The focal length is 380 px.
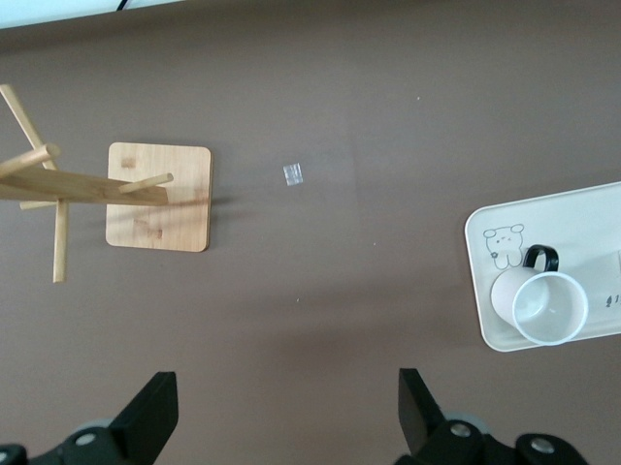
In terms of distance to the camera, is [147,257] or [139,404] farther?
[147,257]

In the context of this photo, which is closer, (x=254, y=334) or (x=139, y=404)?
(x=139, y=404)

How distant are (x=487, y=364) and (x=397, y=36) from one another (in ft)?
1.684

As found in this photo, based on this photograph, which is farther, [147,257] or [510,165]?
[147,257]

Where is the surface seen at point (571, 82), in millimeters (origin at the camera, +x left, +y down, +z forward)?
(-377, -225, 543)

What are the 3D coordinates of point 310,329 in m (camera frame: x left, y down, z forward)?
(0.005, 0.144, 0.583)

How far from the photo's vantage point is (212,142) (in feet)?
1.893

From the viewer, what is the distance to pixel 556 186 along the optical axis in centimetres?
55.2

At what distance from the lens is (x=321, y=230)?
22.61 inches

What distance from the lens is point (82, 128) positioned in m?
0.588

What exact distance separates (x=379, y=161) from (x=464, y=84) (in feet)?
0.546

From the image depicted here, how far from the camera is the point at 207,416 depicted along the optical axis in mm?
599

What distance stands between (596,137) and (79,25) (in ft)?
2.623

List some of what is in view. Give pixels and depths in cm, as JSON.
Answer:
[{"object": "tray", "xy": [583, 208], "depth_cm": 55.0}, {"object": "cup", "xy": [547, 309], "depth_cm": 56.2}]

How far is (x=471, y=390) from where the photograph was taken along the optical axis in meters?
0.574

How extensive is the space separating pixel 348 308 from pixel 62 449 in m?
0.495

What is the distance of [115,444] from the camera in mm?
104

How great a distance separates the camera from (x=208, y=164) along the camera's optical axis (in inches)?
22.48
